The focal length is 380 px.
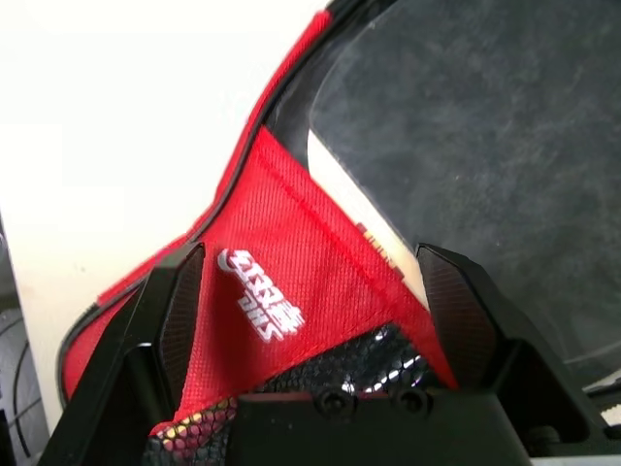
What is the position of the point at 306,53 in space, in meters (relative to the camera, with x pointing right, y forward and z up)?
(0.000, 0.144, 0.068)

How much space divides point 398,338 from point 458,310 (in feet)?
0.13

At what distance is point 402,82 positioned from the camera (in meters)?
0.14

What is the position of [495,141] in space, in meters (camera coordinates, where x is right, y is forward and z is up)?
(0.068, 0.136, 0.033)

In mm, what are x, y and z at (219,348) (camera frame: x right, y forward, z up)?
(-33, 147, -44)

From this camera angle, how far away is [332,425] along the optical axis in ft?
0.20

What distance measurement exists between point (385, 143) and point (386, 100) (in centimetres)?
1.6

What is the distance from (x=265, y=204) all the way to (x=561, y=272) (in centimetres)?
10.9

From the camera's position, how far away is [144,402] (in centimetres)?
8.3

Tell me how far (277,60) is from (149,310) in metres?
0.11

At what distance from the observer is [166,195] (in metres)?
0.15

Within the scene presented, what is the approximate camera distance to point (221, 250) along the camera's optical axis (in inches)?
5.78

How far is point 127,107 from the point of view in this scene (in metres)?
0.16

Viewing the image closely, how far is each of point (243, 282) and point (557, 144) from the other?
0.403 ft

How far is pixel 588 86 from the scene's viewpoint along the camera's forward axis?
0.13 meters

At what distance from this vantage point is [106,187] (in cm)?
15.5

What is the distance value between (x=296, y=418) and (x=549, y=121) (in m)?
0.13

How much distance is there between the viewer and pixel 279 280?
0.14 metres
